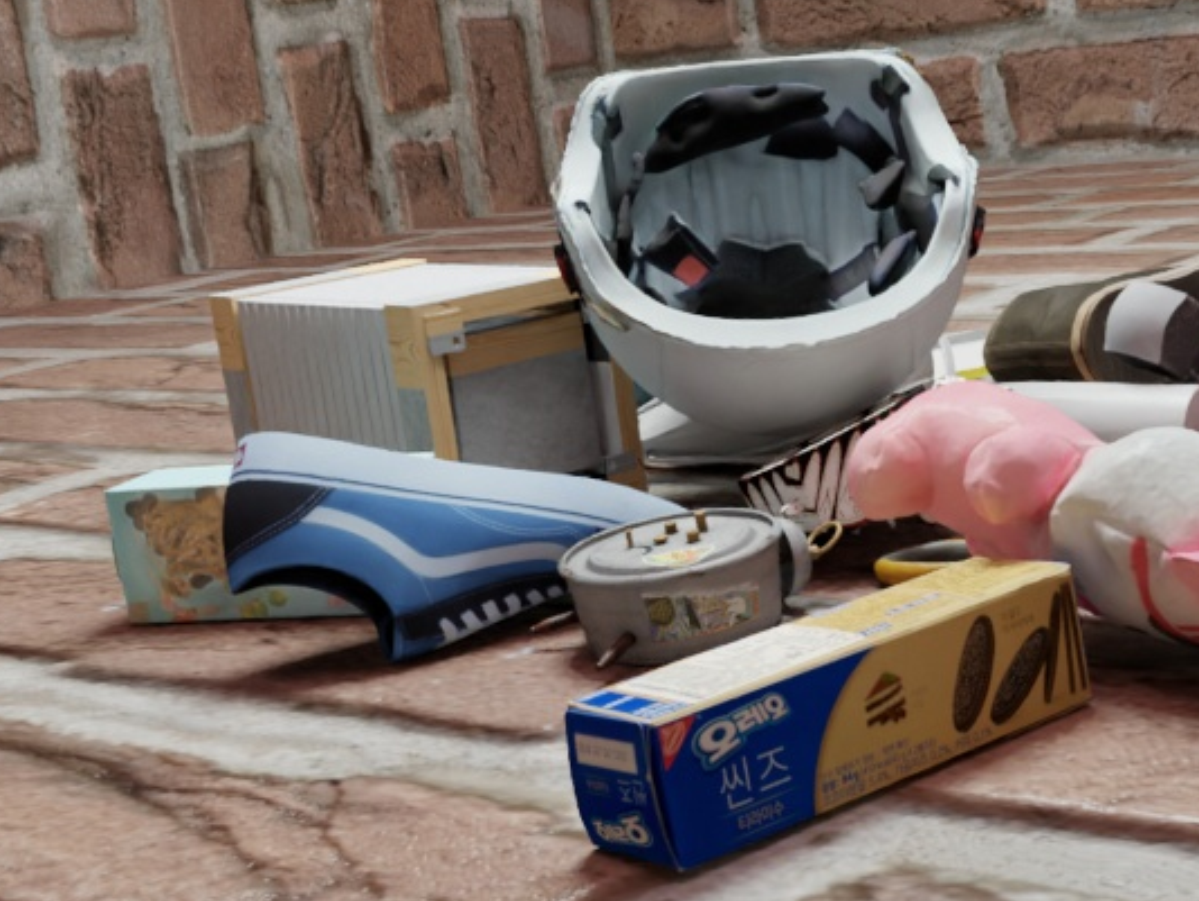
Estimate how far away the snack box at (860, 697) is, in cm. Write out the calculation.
Opposite edges: (576, 803), (1081, 624)
Actual size across the line of sight ≈ 19.7 cm
Size in pixels = sqrt((1081 - 576)^2 + (803 - 624)^2) = 536 px
Focal length ≈ 2060 px
Depth = focal length * actual size / size in pixels = 2060 * 19.7 / 536 = 75.7 cm
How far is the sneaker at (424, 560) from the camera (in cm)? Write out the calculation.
Opposite edges: (236, 446), (681, 510)
Actual size across the line of sight ≈ 21.9 cm
Size in pixels = sqrt((681 - 236)^2 + (510 - 446)^2) = 450 px
Depth = focal length * actual size / size in pixels = 2060 * 21.9 / 450 = 100.3 cm
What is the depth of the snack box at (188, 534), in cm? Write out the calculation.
Opposite edges: (127, 617), (358, 609)
Actual size across the line of sight ≈ 12.1 cm
Size in pixels = sqrt((358 - 127)^2 + (617 - 609)^2) = 231 px
Depth = focal length * actual size / size in pixels = 2060 * 12.1 / 231 = 107.9 cm
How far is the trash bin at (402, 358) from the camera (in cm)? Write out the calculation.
Opposite edges: (214, 330), (629, 380)
Actual size across the line of sight ≈ 26.1 cm
Size in pixels = sqrt((629 - 214)^2 + (380 - 330)^2) = 418 px
Depth = focal length * actual size / size in pixels = 2060 * 26.1 / 418 = 128.6 cm
